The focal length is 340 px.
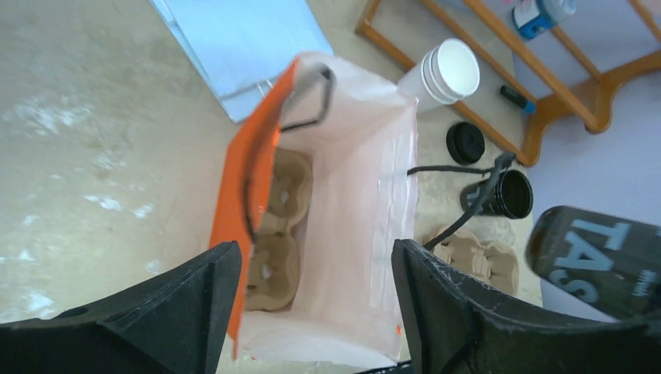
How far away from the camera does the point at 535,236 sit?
0.28 m

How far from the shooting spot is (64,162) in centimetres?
38.2

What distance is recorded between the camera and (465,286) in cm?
9.4

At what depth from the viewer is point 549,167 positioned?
2.576 feet

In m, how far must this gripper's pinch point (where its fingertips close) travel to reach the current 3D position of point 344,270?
0.20

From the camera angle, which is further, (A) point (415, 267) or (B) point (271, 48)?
(B) point (271, 48)

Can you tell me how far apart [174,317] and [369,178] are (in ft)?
0.86

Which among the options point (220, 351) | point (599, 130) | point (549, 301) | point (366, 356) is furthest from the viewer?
point (549, 301)

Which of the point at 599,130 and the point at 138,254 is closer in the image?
the point at 138,254

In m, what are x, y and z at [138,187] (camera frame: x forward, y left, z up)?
(0.413, 0.245, 0.004)

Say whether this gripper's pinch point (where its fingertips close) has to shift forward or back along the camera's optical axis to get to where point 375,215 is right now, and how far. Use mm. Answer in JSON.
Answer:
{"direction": "forward", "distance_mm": 165}

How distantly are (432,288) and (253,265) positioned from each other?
0.39 m

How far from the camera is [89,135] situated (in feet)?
1.30

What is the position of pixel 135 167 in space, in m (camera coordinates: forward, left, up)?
(0.414, 0.249, 0.028)

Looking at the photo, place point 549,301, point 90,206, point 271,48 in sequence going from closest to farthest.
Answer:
point 90,206 < point 271,48 < point 549,301

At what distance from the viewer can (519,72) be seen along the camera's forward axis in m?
0.82

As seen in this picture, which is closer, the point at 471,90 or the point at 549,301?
the point at 471,90

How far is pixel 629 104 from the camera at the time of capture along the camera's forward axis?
65.3 cm

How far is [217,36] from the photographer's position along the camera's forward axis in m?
0.47

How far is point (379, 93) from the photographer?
0.933 feet

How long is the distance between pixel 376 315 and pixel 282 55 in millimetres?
405

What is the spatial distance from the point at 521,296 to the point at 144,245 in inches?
28.32

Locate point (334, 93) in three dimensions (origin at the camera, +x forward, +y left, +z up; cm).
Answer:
(28.1, 0.1, 8.1)

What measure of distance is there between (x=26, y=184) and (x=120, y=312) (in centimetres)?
41.5

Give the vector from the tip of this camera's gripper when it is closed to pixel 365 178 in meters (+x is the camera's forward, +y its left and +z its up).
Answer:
(0.194, -0.038, 0.037)

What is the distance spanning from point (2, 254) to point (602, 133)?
985 millimetres

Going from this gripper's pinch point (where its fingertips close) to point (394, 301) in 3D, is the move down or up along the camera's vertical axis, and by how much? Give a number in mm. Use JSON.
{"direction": "down", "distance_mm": 63}
